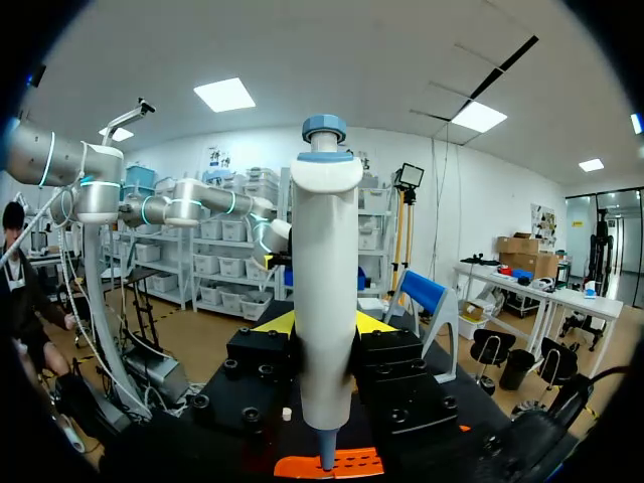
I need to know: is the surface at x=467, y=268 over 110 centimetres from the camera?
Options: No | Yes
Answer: Yes
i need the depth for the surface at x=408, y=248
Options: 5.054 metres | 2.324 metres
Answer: 2.324 metres
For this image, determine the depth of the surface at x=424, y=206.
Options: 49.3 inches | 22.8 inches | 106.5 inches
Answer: 106.5 inches
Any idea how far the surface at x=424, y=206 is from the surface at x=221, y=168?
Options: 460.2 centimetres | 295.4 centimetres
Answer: 295.4 centimetres
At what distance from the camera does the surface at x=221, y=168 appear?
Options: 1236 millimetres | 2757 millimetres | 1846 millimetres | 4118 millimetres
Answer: 2757 millimetres
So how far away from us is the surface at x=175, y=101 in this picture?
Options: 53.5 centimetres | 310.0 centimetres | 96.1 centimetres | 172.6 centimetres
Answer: 172.6 centimetres
